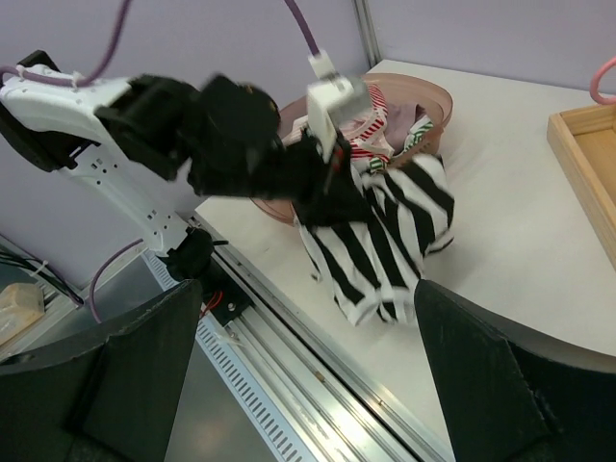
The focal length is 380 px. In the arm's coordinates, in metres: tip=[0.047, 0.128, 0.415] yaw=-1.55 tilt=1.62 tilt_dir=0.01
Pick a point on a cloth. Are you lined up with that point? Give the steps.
Cloth: pixel (369, 264)
Going straight down, the gripper lands: below the image
Gap right in the image ≈ -0.010 m
Gap up in the image ≈ 0.189 m
Image right, in the arm's axes = (cos(yaw), sin(yaw)) = (cos(-1.55), sin(-1.55)) = (0.021, -1.000)
Image up, in the arm's axes = (-sin(yaw), cos(yaw)) = (1.000, 0.021)
Move = gap right × image right + gap up × image up = -0.010 × (0.021, -1.000) + 0.189 × (1.000, 0.021) = (0.189, 0.014) m
Goal = tip + move = (0.047, 0.128) + (0.189, 0.014) = (0.236, 0.142) m
Length of the move = √(0.189² + 0.014²) = 0.190 m
Lined up (within 0.02 m)? 0.190 ≥ 0.02, so no
